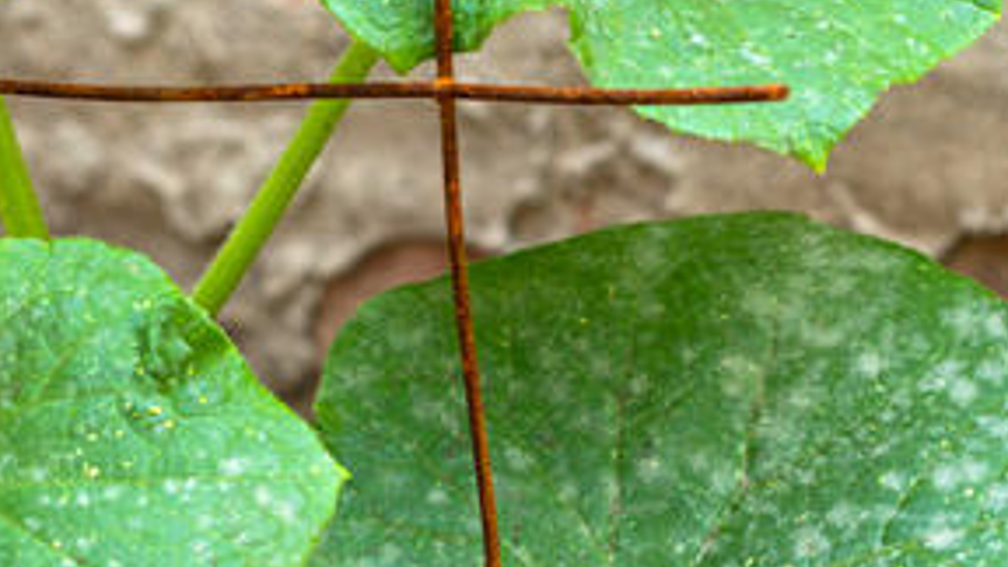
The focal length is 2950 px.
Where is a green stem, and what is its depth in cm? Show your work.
Position in the image: (281, 183)
Endpoints: (204, 306), (369, 47)
Span in pixels = √((369 - 204)² + (306 - 47)²) = 307 px
Actual span ≈ 4.8 cm
Distance = focal length · actual span / span in pixels = 2950 · 4.8 / 307 = 46.1 cm
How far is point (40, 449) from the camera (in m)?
0.437
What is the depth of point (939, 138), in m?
0.598
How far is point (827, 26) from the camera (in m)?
0.438
